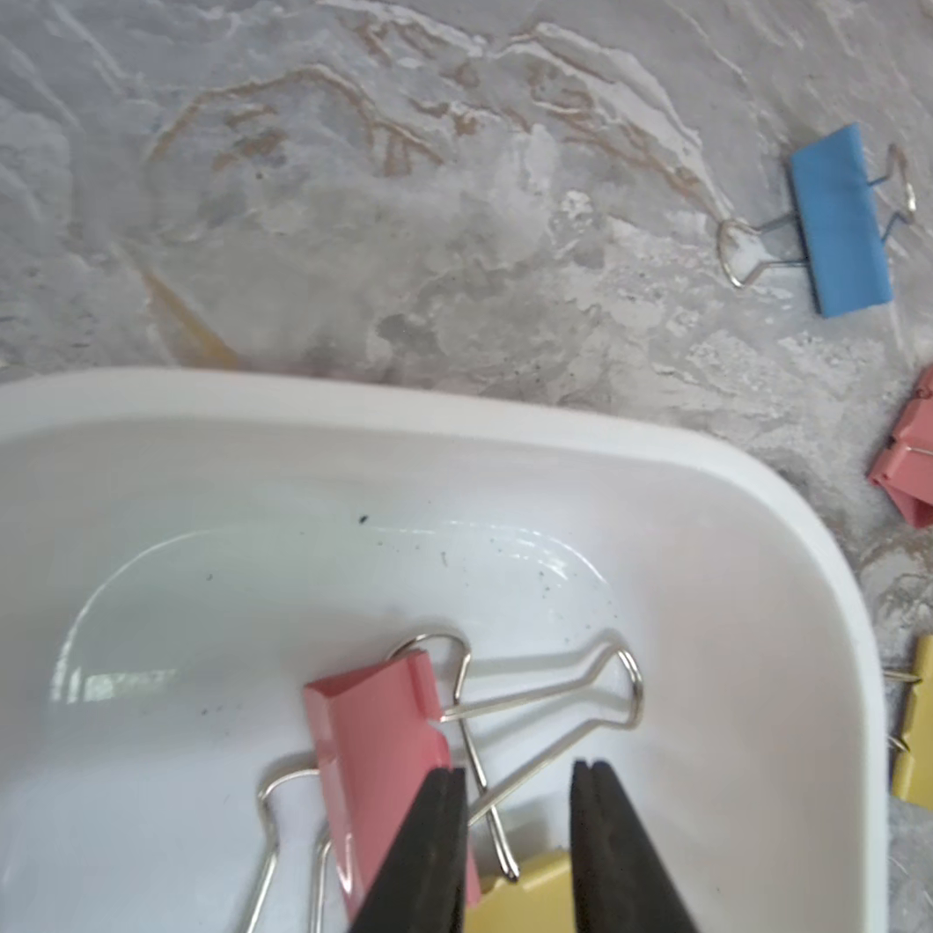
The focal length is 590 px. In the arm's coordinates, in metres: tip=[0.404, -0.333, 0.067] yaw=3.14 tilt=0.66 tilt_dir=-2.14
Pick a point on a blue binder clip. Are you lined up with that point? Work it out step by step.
Blue binder clip: pixel (835, 214)
Spot straight below the gripper: (445, 700)
Offset right in the image: about 0.115 m
Offset up in the image: about 0.121 m
Image right, in the arm's axes = (cos(yaw), sin(yaw)) = (cos(3.14), sin(3.14)) = (-1.000, 0.002)
Image up, in the arm's axes = (-sin(yaw), cos(yaw)) = (-0.002, -1.000)
Move = offset right * image right + offset up * image up = 0.115 * (-1.000, 0.002) + 0.121 * (-0.002, -1.000) = (-0.115, -0.121) m
New position = tip + move = (0.404, -0.333) + (-0.115, -0.121) = (0.289, -0.454) m
Distance to move = sqrt((-0.115)^2 + (-0.121)^2) = 0.167 m
Lined up (within 0.02 m)? 0.167 >= 0.02, so no
